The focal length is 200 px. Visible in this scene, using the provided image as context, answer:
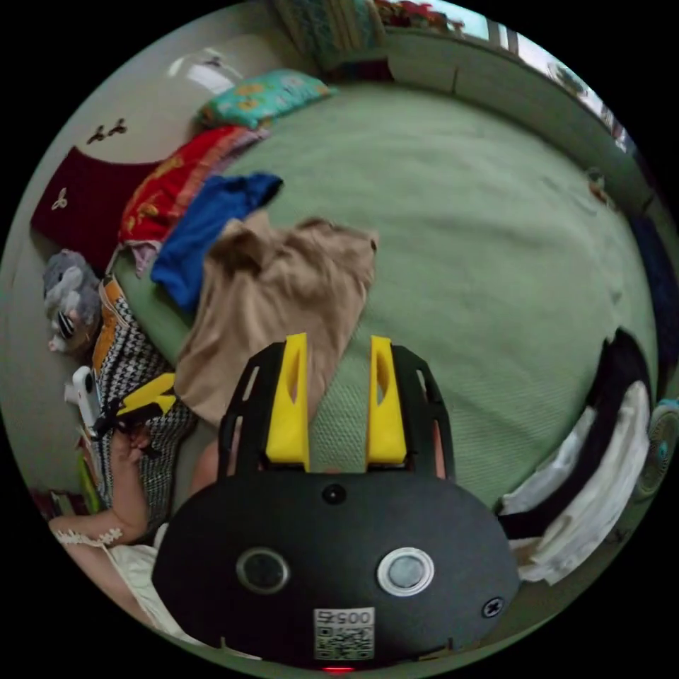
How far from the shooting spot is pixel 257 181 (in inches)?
11.66

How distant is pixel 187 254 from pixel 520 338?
1.983ft

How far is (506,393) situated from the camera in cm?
20.5

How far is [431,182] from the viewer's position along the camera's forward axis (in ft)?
0.90

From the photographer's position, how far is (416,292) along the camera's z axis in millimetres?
254

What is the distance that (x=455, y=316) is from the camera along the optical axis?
238 millimetres

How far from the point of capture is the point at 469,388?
22.1 centimetres

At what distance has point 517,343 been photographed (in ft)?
0.69

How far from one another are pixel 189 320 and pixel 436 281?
17.39 inches

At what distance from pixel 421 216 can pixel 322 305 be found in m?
0.22

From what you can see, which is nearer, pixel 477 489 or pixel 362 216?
pixel 477 489

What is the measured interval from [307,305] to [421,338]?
0.16 metres

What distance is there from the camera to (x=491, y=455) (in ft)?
0.64

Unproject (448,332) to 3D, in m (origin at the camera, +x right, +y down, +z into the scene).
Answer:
(0.139, -0.017, 0.237)

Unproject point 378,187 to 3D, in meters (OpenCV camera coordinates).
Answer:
(0.065, -0.283, 0.287)

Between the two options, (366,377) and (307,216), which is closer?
(366,377)

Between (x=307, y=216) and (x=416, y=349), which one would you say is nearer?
(x=416, y=349)

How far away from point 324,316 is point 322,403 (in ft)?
0.37

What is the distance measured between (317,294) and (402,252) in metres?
0.14

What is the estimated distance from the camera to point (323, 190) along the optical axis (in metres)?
0.30

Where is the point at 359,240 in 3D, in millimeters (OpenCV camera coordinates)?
(26, -154, 268)
